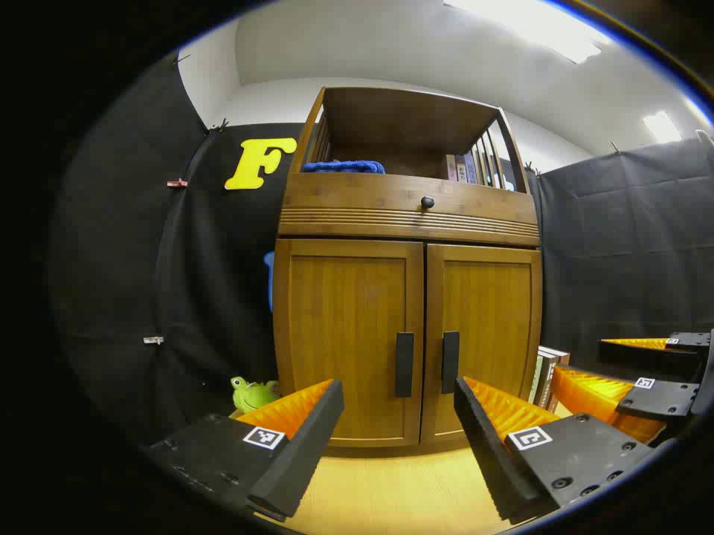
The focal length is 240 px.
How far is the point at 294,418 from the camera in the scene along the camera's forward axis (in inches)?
3.71

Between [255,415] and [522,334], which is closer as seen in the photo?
[255,415]

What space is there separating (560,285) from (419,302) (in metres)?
1.052

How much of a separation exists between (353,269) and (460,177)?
1.896 feet

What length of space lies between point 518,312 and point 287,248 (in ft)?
1.593

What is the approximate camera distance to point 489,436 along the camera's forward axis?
0.063 metres

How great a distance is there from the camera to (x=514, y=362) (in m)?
0.394

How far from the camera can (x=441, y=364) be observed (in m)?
0.403

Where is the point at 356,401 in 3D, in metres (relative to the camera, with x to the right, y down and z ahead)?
(-0.012, 0.303, 0.407)

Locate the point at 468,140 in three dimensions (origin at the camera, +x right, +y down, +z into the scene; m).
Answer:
(0.404, -0.568, 0.723)

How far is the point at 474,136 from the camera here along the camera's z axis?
69.1 centimetres

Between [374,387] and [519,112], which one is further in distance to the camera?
[519,112]

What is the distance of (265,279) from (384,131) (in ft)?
2.546

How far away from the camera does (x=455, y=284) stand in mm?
421

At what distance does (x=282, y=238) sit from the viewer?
1.458ft

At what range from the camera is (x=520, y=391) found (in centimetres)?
38.6

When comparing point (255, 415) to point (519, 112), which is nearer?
point (255, 415)

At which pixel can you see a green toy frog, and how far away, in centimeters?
[254,394], 48.0 centimeters
